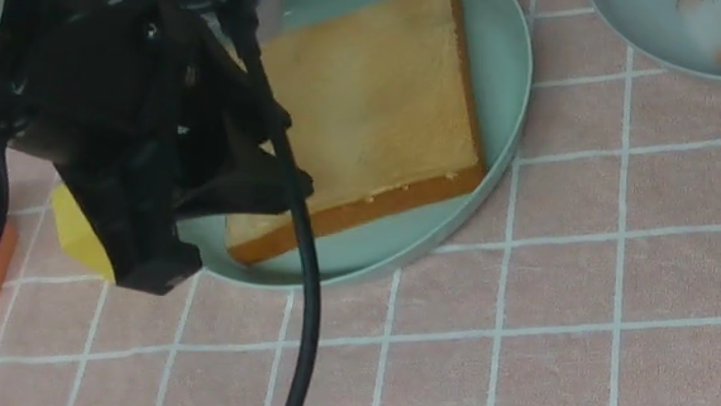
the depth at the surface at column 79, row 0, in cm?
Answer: ~36.7 cm
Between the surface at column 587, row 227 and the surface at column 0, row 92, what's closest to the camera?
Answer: The surface at column 0, row 92
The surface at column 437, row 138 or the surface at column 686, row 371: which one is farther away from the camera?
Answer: The surface at column 437, row 138
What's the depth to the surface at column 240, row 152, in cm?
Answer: ~41.6 cm
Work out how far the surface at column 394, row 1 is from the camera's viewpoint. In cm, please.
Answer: ~53.2 cm
